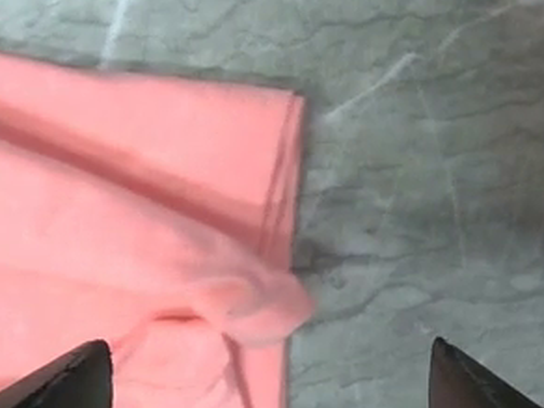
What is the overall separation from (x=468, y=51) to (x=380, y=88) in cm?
2.8

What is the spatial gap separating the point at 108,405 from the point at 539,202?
15.0 centimetres

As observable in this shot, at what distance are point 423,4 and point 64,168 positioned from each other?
0.119 m

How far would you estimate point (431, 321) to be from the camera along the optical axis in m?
0.238

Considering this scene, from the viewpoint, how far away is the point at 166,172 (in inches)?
9.03

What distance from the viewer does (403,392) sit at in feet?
0.800

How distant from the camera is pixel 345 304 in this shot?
0.779 feet

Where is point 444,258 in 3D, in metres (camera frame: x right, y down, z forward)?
(0.055, 0.017, 0.233)

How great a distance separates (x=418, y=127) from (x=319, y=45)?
39 mm

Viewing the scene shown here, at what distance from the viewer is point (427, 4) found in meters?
0.217

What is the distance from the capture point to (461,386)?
0.116 metres

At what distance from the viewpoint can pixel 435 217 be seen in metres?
0.231

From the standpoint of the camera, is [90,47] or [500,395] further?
[90,47]

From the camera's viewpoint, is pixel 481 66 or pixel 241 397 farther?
pixel 241 397

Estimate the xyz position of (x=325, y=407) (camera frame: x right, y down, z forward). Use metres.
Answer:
(0.018, 0.070, 0.246)

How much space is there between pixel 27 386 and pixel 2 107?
13.2cm

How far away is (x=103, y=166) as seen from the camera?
0.753 feet

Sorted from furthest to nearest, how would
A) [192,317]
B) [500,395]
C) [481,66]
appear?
[192,317], [481,66], [500,395]

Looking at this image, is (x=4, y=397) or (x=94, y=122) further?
(x=94, y=122)

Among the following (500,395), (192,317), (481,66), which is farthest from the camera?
(192,317)

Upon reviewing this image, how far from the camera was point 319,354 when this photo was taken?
0.242 m

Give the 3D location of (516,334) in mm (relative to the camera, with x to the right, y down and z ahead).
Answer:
(81, 43, 238)

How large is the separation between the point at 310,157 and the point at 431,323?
0.068 meters
